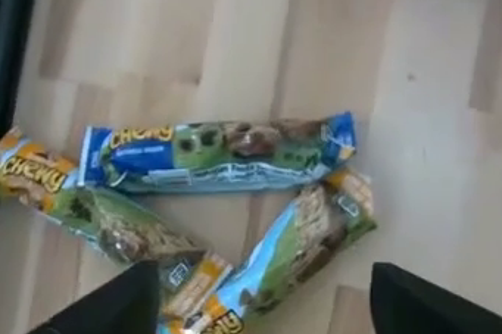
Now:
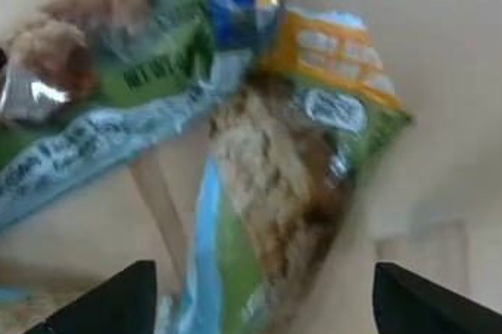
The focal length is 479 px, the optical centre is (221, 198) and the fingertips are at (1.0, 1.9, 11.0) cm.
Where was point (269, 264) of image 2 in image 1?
[299, 251]
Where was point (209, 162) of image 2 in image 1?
[291, 204]
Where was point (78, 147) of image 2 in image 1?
[246, 173]
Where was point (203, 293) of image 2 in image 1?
[263, 250]
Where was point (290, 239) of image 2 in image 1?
[312, 246]
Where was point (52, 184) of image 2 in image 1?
[224, 182]
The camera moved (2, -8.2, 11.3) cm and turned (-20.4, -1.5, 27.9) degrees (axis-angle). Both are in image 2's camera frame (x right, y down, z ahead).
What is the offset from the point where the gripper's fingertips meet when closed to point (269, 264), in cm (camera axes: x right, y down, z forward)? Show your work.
Same point in image 1: (299, 251)
Lens distortion: small
With the camera's turn undone = (299, 251) rotated by (20.4, 1.5, -27.9) degrees = (289, 36)
Parallax in y = 36 − 264 = -228 px
Pixels from centre = 36 − 198 = -162 px
Depth = (focal length × move down − pixels from centre × move ahead) ÷ parallax = (479 × (-8.2) − (-162) × 11.3) ÷ (-228) = (-3927.8 − (-1830.6)) ÷ (-228) = -2097.2 ÷ (-228) = 9.2 cm
Right of the camera = (x − centre x) × depth ÷ focal length = (269 − 221) × 9.2 ÷ 479 = 0.9 cm
Down from the camera = (y − centre y) × depth ÷ focal length = (264 − 198) × 9.2 ÷ 479 = 1.3 cm
From the fingertips = (right, down, depth) − fingertips = (0.9, 1.3, 9.2) − (1.0, 1.9, 11.0) = (-0.1, -0.6, -1.8) cm
Between the fingers? maybe
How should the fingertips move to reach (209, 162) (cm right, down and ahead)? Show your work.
Same point in image 1: (291, 204)
Lens distortion: small
With the camera's turn undone = (291, 204) rotated by (20.4, 1.5, -27.9) degrees = (260, -7)
Parallax in y = -7 − 162 = -169 px
Pixels from centre = -7 − 198 = -205 px
Depth = (focal length × move down − pixels from centre × move ahead) ÷ parallax = (479 × (-8.2) − (-205) × 11.3) ÷ (-169) = (-3927.8 − (-2316.5)) ÷ (-169) = -1611.3 ÷ (-169) = 9.5 cm
Right of the camera = (x − centre x) × depth ÷ focal length = (209 − 221) × 9.5 ÷ 479 = -0.2 cm
Down from the camera = (y − centre y) × depth ÷ focal length = (162 − 198) × 9.5 ÷ 479 = -0.7 cm
From the fingertips = (right, down, depth) − fingertips = (-0.2, -0.7, 9.5) − (1.0, 1.9, 11.0) = (-1.2, -2.6, -1.5) cm
Between the fingers? no
